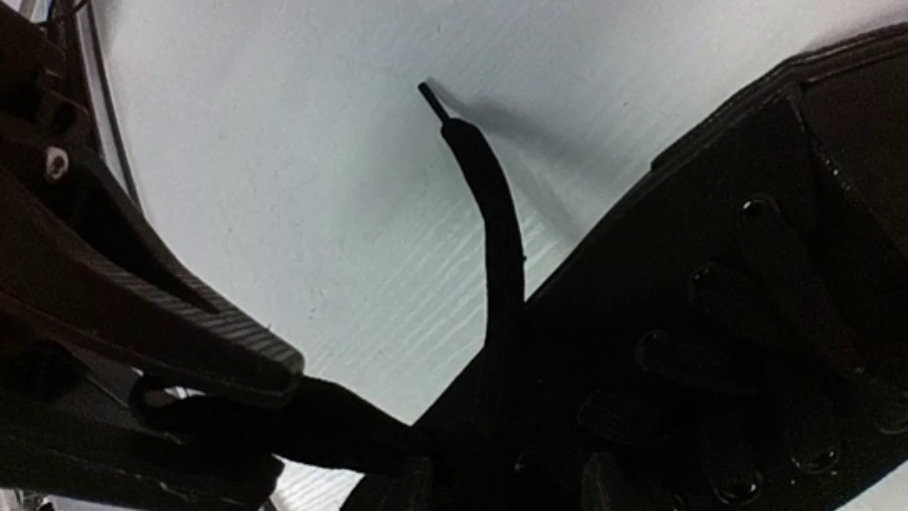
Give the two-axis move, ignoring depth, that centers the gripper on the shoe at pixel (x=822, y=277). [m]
right: 0.052, up: 0.033

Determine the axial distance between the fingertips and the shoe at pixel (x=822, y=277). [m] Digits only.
0.012

